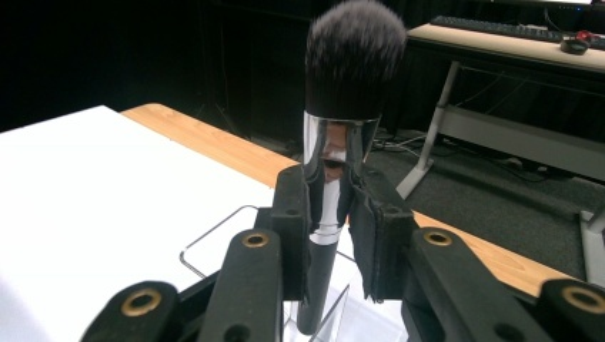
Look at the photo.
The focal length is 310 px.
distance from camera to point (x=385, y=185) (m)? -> About 0.090 metres.
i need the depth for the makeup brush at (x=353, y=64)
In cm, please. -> It's about 7.9 centimetres away.
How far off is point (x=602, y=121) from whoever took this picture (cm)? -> Depth: 141.8 centimetres.
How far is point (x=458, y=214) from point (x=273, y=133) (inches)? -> Looks like 39.9 inches.
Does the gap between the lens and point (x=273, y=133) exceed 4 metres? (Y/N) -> N.
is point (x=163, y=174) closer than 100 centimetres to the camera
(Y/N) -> Y.
